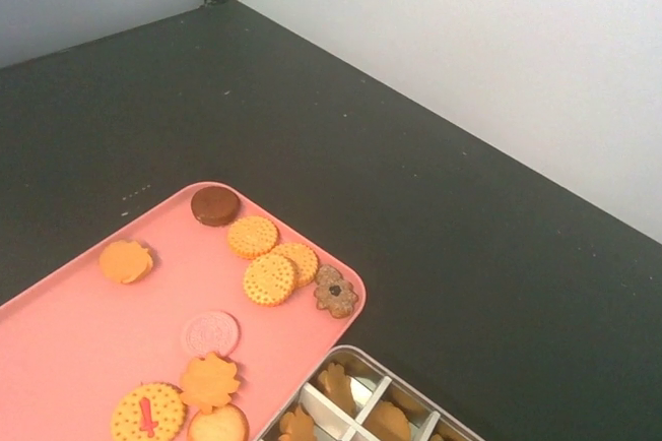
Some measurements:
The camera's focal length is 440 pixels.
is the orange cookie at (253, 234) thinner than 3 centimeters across No
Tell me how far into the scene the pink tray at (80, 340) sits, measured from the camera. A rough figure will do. Roughly 34 centimeters
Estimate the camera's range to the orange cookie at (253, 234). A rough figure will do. Roughly 42 centimeters
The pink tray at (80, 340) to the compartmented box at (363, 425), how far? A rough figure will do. Roughly 23 centimeters
